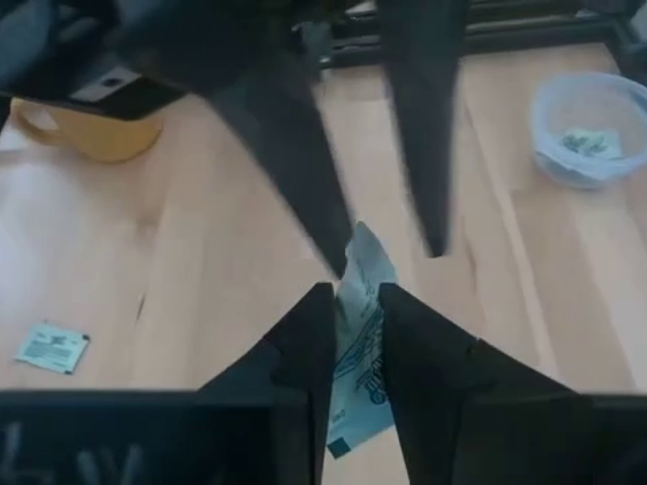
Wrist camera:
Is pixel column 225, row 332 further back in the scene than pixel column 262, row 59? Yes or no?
yes
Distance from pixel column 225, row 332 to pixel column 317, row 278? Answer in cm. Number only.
8.9
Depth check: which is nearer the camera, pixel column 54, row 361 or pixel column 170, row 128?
pixel column 54, row 361
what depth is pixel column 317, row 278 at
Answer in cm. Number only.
37.5
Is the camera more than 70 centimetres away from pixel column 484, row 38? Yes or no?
no
